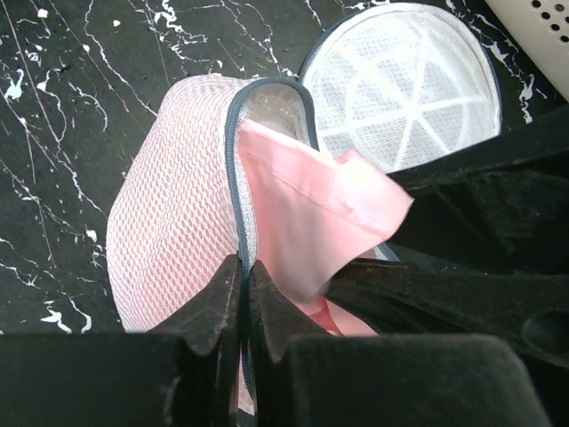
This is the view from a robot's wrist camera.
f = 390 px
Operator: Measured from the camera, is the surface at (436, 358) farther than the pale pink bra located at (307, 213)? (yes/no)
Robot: no
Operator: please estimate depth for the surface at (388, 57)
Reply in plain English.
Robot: Approximately 28.3 centimetres.
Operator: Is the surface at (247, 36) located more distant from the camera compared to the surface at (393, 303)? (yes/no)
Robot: yes
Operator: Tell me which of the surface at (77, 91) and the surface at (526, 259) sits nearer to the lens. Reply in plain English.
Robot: The surface at (526, 259) is nearer the lens.
